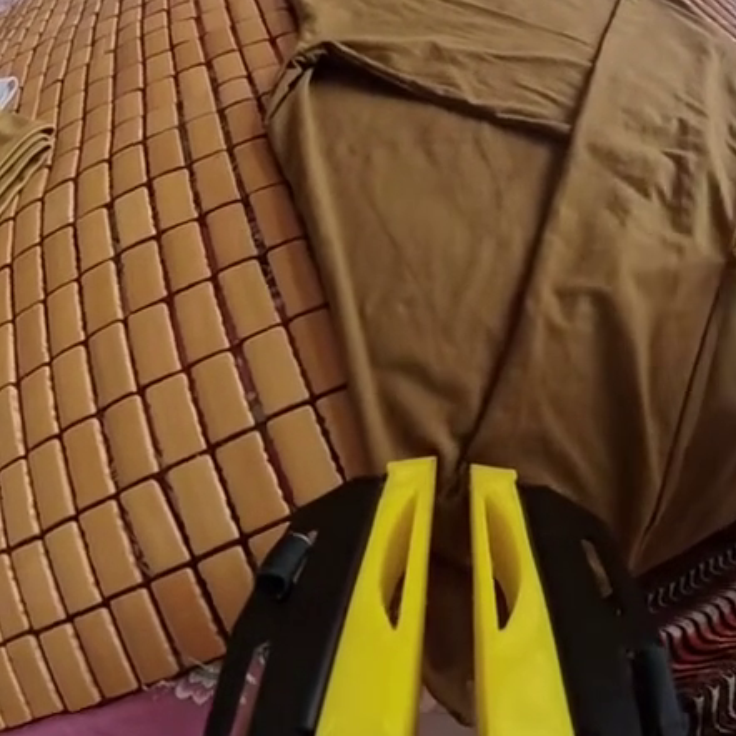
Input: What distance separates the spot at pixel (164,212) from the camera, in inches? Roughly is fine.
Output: About 10 in
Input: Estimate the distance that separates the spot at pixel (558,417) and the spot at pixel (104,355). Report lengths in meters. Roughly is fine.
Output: About 0.21 m
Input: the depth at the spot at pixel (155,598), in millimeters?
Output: About 176 mm
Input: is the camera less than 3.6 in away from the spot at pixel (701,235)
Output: Nope
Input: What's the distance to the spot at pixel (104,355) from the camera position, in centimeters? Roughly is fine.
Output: About 22 cm
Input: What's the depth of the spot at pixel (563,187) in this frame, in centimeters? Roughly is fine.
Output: About 23 cm
